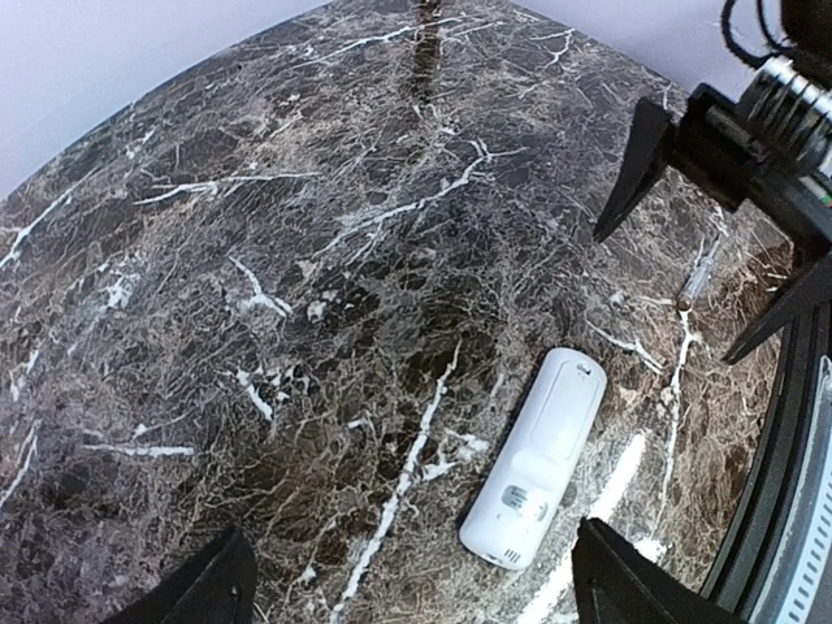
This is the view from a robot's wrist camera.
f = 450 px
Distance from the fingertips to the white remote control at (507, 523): 14.9 cm.
